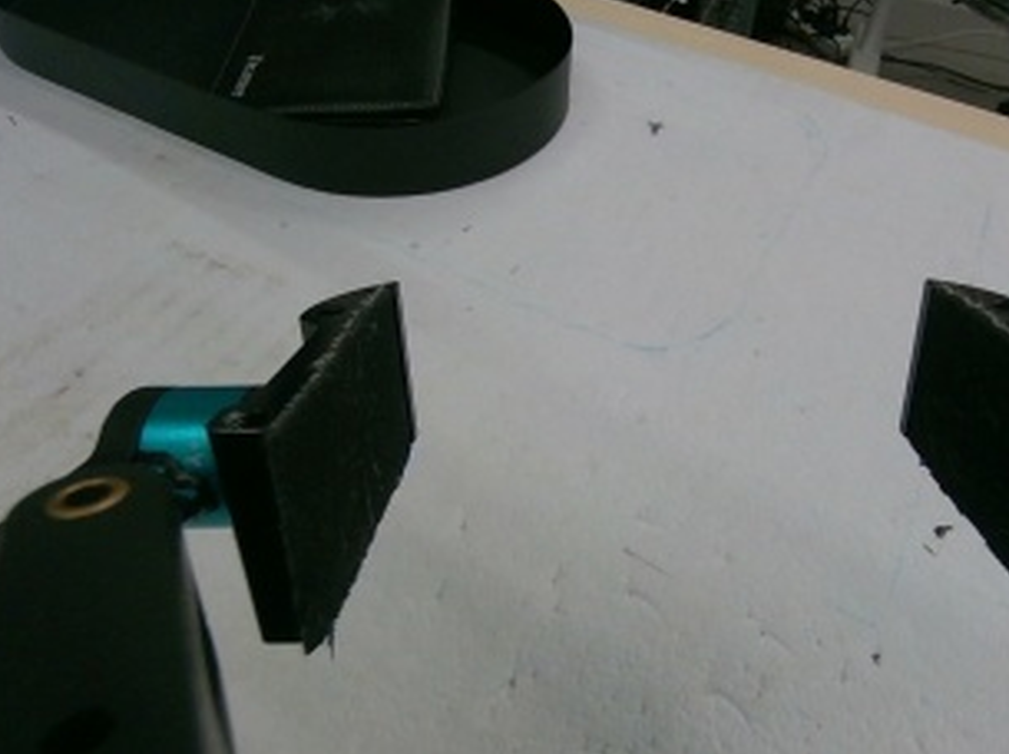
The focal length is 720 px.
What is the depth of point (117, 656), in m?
0.050
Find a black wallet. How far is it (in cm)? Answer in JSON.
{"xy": [335, 57], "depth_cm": 30.9}
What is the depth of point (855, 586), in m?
0.183
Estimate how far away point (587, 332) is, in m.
0.236
